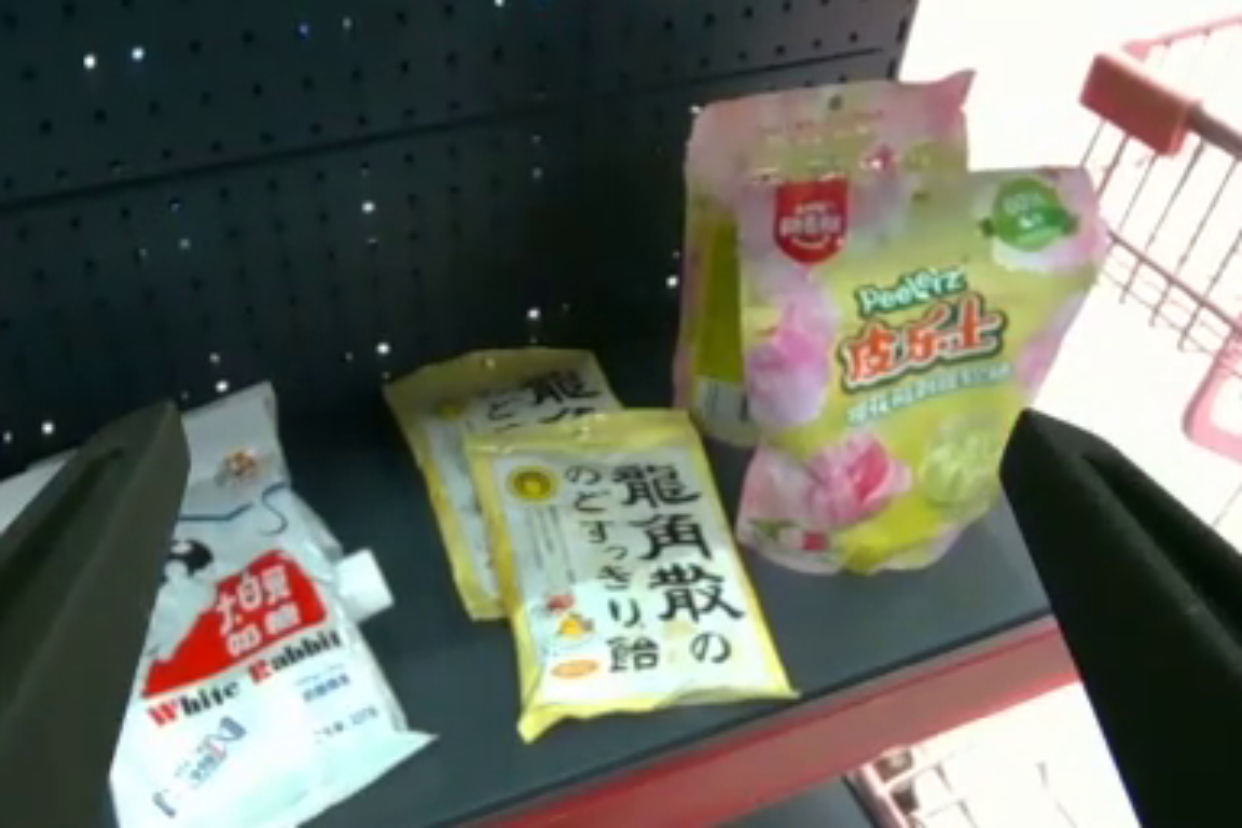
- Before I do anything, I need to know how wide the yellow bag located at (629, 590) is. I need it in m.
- around 0.123 metres
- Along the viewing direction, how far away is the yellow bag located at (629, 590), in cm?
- around 52.1 centimetres
